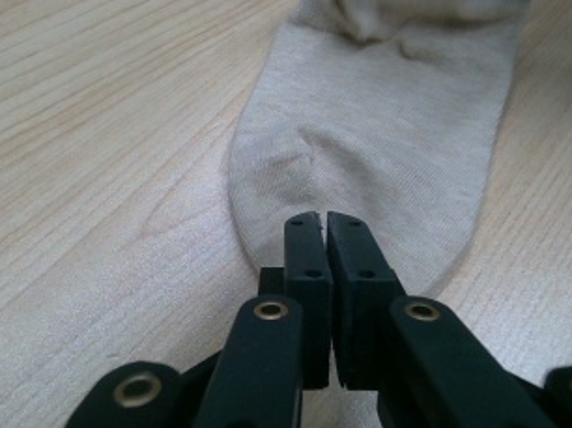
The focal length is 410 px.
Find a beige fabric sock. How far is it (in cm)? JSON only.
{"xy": [365, 133], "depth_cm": 13.8}
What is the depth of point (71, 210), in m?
0.121
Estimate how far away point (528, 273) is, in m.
0.121
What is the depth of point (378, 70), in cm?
15.3
